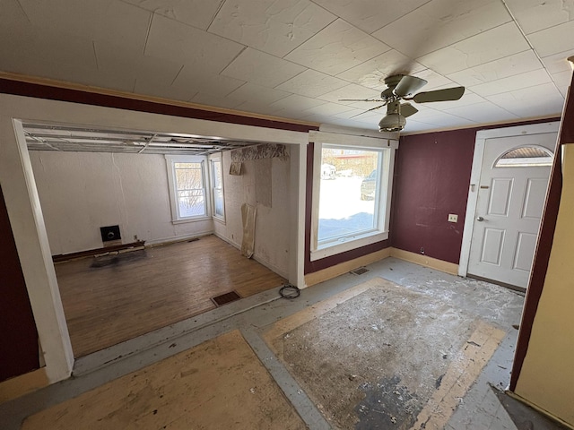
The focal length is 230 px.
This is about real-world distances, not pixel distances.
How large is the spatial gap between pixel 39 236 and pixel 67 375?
1.24 m

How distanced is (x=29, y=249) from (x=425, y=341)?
3.55 metres

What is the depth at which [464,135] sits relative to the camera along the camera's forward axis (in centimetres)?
349

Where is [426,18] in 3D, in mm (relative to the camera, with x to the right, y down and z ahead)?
(619, -874, 1013)

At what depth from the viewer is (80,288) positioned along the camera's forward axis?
347cm

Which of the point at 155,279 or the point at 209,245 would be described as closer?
the point at 155,279

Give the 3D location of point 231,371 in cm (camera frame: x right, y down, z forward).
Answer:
(-48, 136, 199)

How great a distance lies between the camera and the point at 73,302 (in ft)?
10.1

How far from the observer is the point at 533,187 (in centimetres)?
298

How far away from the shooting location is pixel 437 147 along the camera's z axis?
3.79 meters

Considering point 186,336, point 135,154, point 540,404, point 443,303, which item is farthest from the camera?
point 135,154

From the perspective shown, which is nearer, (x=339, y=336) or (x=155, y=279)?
(x=339, y=336)

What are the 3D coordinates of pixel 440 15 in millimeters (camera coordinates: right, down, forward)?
(671, -871, 995)

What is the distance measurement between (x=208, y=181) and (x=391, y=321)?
537cm

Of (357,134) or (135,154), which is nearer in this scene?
(357,134)

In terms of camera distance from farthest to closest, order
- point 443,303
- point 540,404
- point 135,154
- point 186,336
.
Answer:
1. point 135,154
2. point 443,303
3. point 186,336
4. point 540,404

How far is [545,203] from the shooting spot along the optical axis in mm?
1564

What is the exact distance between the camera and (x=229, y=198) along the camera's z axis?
5332mm

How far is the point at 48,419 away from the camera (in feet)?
5.30

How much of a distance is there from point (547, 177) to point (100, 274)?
22.2 feet

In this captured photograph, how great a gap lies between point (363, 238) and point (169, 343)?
3.27 meters

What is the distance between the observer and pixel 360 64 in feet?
4.72

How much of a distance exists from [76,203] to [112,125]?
3988 mm
